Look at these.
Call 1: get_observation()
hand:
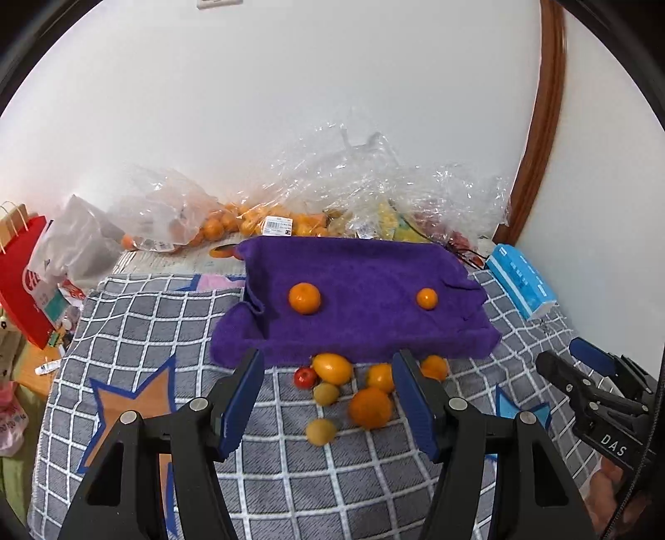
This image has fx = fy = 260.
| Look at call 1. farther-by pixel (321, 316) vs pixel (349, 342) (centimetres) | 6.2 |
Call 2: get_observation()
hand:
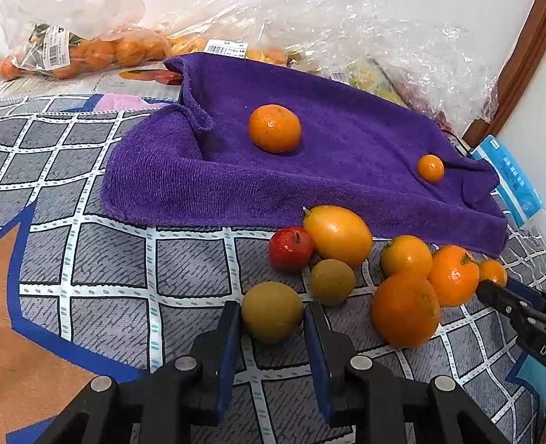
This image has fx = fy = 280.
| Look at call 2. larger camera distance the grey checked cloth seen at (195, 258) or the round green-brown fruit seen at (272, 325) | grey checked cloth |
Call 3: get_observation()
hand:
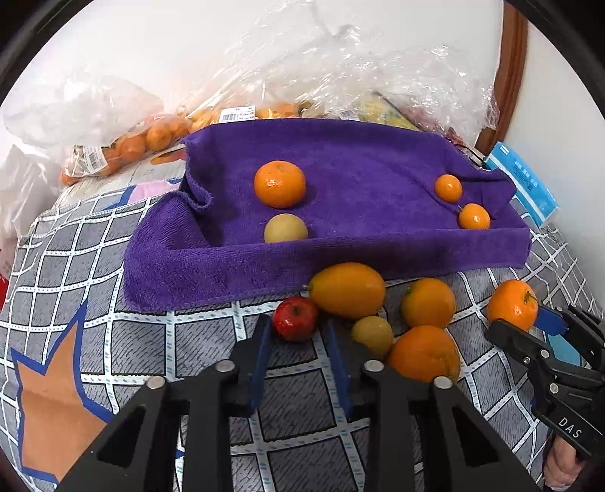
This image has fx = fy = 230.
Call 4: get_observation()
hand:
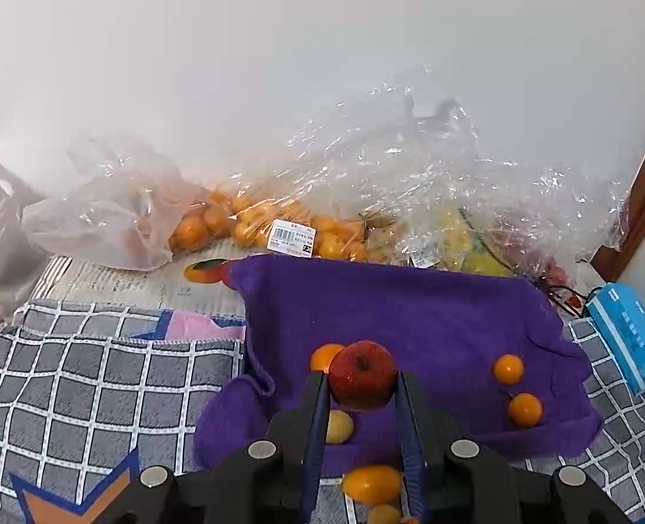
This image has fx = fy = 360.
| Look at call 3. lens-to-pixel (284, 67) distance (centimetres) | 25.3 |
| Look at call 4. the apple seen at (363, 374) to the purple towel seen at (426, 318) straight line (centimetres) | 28.4 |
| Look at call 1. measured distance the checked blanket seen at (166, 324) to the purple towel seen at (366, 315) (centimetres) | 27.0 |
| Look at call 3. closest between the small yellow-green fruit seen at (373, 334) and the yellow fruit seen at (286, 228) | small yellow-green fruit |
